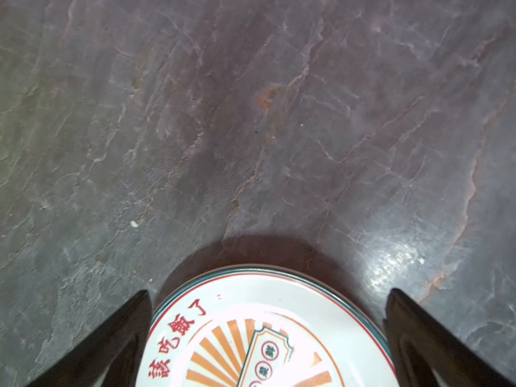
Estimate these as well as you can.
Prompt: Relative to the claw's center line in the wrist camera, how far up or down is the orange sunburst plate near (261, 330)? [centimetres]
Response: down: 6.6

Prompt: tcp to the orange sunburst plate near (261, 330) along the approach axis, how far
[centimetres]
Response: 3.2

